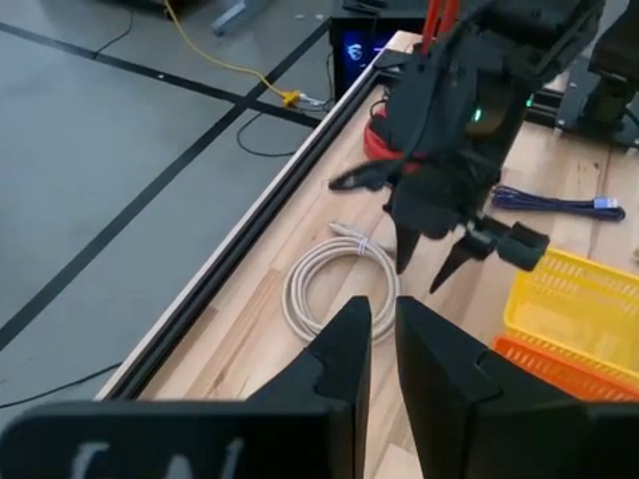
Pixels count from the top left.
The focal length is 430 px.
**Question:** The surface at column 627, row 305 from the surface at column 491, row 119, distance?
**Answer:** 0.30m

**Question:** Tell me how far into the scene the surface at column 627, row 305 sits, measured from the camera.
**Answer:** 0.44m

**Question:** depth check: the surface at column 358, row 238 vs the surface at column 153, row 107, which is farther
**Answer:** The surface at column 153, row 107

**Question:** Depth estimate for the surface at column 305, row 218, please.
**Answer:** 0.59m

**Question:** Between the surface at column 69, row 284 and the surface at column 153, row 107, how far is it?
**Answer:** 1.12m

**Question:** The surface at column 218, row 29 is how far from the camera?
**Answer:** 2.78m

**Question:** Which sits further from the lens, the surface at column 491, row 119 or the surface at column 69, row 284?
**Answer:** The surface at column 69, row 284

